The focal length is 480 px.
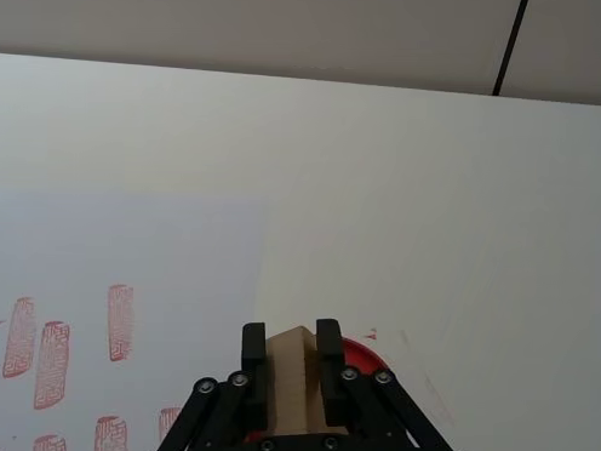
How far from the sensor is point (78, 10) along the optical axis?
1.303 feet

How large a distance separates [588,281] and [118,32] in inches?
15.72

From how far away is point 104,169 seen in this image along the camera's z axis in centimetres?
30.6

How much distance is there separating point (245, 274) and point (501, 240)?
149 mm

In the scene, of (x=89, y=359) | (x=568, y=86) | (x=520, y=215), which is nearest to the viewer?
(x=89, y=359)

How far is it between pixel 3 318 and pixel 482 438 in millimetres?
238

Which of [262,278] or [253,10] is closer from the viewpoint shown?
[262,278]

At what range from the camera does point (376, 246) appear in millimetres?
278

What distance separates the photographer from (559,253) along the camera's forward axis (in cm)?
27.5

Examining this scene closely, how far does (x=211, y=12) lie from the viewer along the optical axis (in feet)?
1.244

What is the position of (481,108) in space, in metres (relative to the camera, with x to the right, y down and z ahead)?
(0.133, -0.086, 0.353)

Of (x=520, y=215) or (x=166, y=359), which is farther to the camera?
(x=520, y=215)

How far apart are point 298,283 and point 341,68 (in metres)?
0.209

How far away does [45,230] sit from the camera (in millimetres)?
274

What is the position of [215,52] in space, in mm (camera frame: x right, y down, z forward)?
(-73, -148, 401)

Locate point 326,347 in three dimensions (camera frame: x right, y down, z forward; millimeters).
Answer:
(8, 40, 157)

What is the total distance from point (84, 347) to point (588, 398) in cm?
24.0

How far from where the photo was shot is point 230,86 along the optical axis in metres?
0.365

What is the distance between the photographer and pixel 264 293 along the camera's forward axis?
25.5 cm

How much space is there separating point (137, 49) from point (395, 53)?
8.79 inches

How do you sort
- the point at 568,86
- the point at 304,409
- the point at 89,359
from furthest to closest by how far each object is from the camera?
the point at 568,86, the point at 89,359, the point at 304,409

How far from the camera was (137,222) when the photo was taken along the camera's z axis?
0.920ft

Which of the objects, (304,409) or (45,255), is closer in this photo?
(304,409)
